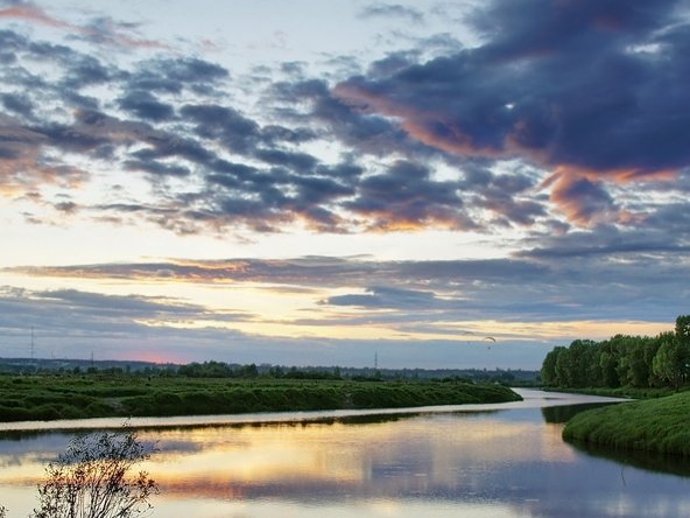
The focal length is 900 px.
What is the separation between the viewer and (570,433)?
63361 mm

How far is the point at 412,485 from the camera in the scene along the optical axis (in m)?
35.9

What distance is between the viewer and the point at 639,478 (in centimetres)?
4007

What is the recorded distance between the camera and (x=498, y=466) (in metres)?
44.0

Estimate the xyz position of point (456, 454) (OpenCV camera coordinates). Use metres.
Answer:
(6.28, 11.03, 49.65)

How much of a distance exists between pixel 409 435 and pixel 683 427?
1888 centimetres

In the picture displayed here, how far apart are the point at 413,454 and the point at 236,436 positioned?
16494mm

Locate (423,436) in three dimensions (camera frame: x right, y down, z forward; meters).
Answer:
(5.57, 12.61, 62.43)

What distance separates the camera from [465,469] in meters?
42.2

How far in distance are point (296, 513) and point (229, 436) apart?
33.1 meters

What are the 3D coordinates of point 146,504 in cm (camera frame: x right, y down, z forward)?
(-664, 824, 2959)

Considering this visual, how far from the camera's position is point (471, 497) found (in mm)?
33069

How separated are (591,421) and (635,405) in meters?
11.1

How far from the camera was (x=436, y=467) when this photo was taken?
43.0m

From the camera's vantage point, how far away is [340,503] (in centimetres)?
3115

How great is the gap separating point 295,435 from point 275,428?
7620 mm

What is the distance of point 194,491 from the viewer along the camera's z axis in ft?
109

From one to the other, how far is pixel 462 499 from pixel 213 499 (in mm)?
9052
